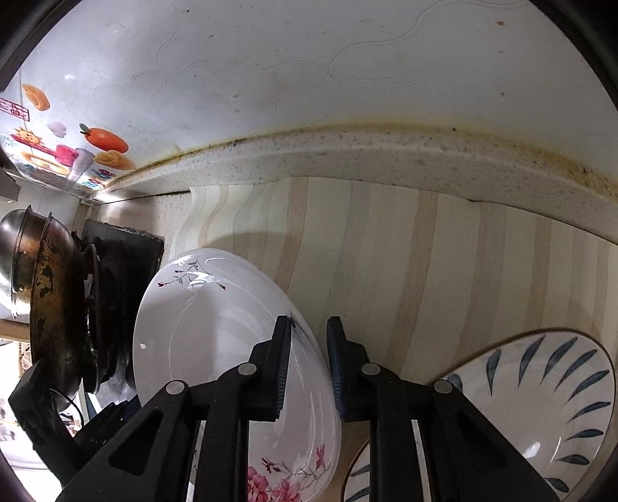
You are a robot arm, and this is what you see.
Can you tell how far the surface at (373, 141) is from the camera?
9.8 centimetres.
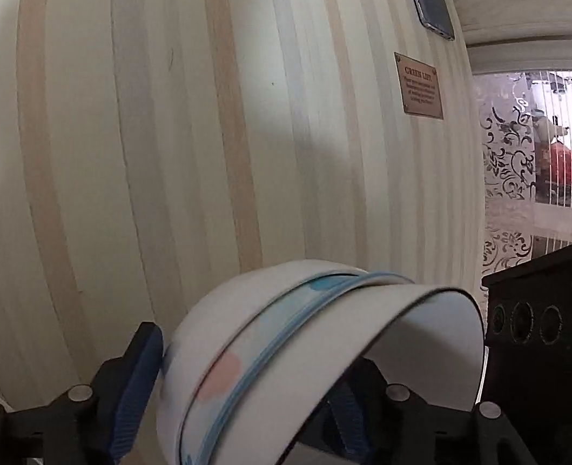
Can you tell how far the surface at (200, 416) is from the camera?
7.1 centimetres.
